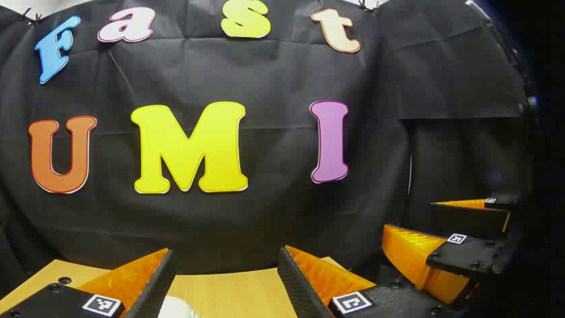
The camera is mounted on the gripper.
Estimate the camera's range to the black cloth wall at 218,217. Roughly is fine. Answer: Approx. 575 millimeters.
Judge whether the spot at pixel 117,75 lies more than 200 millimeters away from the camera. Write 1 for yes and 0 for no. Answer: 1
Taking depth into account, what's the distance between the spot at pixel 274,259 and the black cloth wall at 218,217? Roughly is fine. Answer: Approx. 264 millimeters.
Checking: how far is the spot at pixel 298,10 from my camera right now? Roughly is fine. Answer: Approx. 683 millimeters.
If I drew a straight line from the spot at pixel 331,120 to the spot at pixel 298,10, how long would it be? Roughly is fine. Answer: Approx. 545 millimeters.
